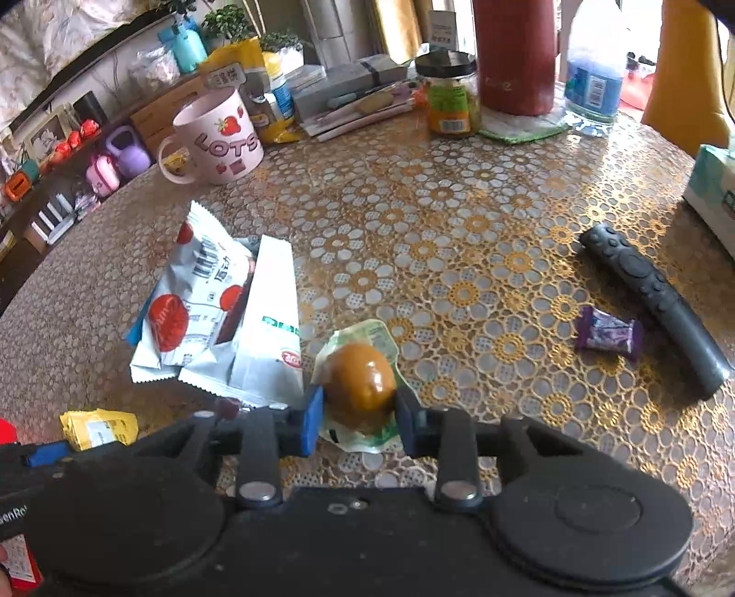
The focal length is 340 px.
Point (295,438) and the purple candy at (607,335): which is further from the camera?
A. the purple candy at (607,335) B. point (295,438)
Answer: A
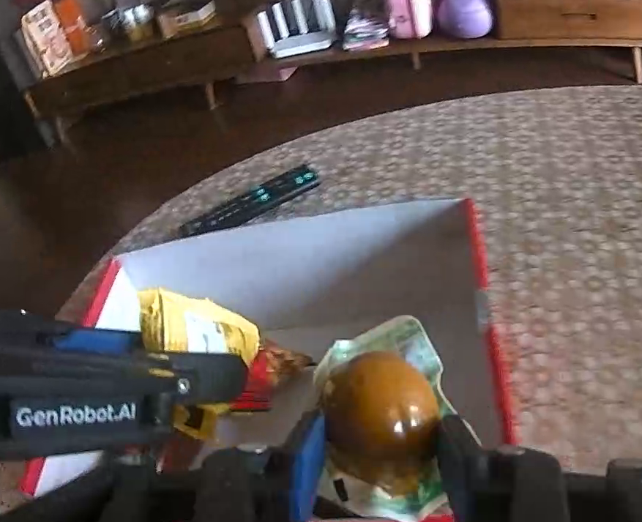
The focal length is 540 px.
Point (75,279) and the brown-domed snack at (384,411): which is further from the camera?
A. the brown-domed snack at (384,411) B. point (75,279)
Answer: B
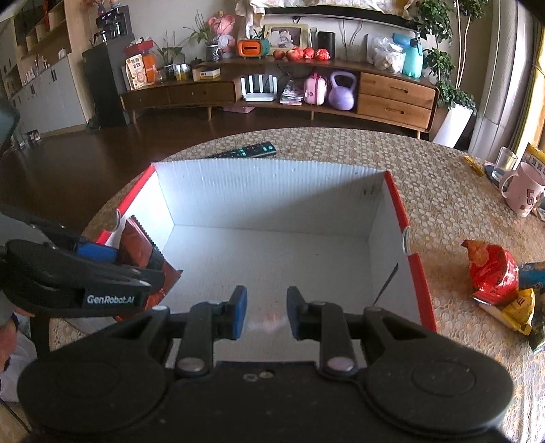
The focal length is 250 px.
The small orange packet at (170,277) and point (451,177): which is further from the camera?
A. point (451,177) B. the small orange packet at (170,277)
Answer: A
